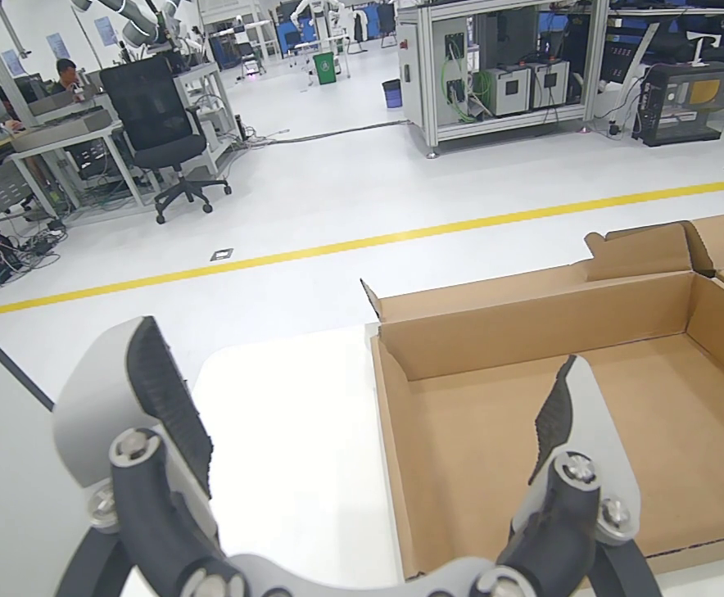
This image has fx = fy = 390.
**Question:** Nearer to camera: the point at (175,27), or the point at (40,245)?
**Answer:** point at (40,245)

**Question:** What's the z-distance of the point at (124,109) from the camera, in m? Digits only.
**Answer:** 2.74

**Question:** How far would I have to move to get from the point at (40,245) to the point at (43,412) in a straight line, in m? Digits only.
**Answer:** 3.26

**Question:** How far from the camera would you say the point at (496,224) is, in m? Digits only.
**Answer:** 2.05

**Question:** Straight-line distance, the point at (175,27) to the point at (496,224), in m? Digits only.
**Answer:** 3.30

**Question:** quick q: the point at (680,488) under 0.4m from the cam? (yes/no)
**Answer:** Yes

